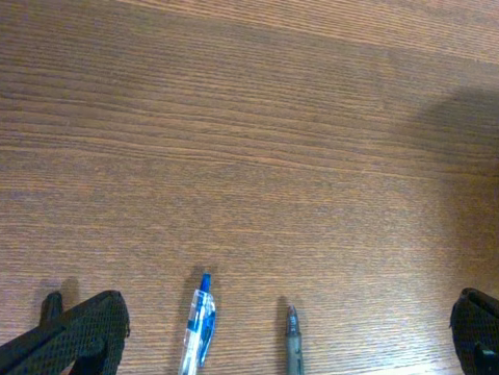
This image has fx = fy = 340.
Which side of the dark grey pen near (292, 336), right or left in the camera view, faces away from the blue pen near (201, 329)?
right
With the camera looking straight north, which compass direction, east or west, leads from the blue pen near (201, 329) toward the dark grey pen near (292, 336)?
east
